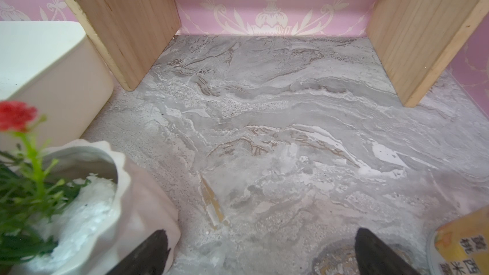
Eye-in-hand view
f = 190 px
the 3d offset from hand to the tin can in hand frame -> Right 13.0 centimeters, down 2.1 centimeters and forward 1.1 centimeters.
